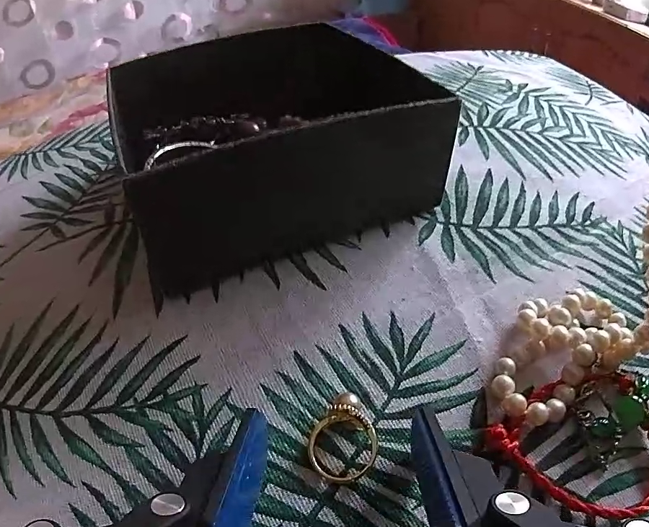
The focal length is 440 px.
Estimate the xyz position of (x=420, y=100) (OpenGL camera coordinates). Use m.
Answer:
(0.041, 0.071, -0.180)

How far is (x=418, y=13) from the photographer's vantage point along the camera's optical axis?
1676 mm

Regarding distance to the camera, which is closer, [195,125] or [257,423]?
[257,423]

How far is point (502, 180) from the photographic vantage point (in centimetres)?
21.8

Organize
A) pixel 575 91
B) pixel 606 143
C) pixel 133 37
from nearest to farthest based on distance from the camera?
1. pixel 606 143
2. pixel 575 91
3. pixel 133 37

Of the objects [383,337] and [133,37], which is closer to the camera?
[383,337]

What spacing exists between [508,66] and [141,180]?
1.169ft

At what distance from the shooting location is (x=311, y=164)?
14.9 cm

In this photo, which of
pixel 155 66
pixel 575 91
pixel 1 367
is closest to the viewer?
pixel 1 367

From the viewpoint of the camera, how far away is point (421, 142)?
16.5 centimetres

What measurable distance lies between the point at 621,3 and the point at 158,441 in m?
1.56

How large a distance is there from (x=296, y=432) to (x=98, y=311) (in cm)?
9.3

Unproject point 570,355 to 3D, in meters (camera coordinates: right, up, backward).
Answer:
(0.089, -0.032, -0.141)

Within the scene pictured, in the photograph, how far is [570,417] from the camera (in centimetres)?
12.5

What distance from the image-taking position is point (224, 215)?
0.15 m

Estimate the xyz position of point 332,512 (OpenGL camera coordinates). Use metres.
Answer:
(0.002, -0.068, -0.108)

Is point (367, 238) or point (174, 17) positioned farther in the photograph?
point (174, 17)

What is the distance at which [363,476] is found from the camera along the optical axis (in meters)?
0.12

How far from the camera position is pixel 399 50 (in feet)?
3.82

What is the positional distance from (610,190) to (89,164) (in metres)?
0.31

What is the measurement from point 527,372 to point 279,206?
10.4 centimetres

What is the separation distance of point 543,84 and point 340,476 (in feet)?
1.17

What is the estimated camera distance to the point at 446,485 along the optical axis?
8.1cm
